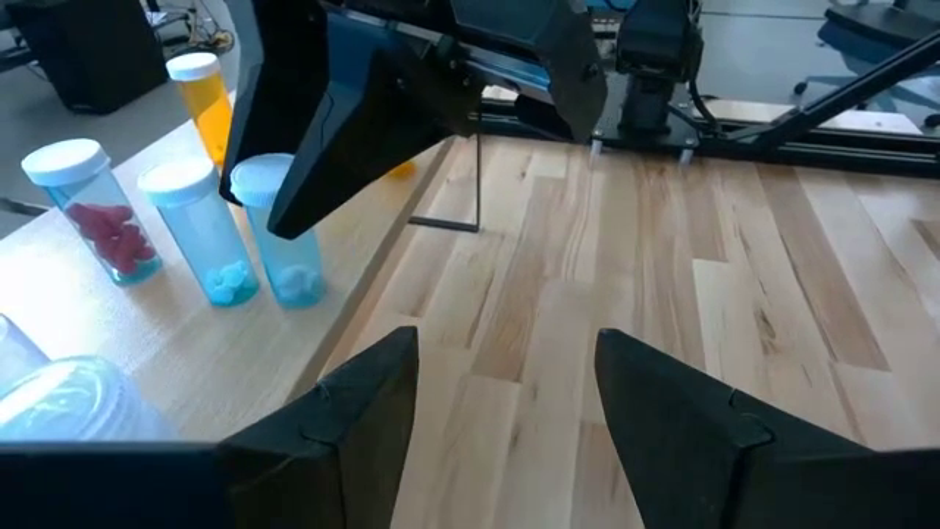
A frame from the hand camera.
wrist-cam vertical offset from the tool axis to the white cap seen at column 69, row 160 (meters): 0.03 up
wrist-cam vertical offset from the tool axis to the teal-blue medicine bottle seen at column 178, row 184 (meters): 0.03 up
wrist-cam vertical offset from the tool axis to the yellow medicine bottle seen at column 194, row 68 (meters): 0.07 up
